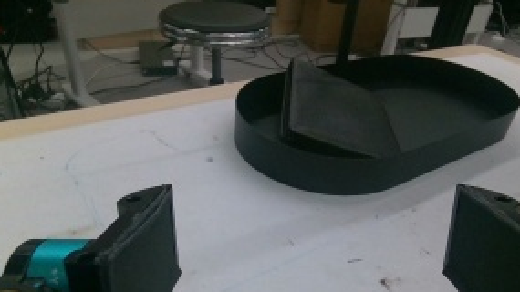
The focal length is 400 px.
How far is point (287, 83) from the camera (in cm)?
34.0
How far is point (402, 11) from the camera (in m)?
2.129
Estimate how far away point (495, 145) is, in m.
0.364
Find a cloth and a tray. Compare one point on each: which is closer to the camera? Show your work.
Cloth: pixel (338, 115), depth ≈ 31.8 cm
Tray: pixel (320, 170), depth ≈ 26.6 cm
Depths: 26.6 < 31.8
Closer to the camera: tray
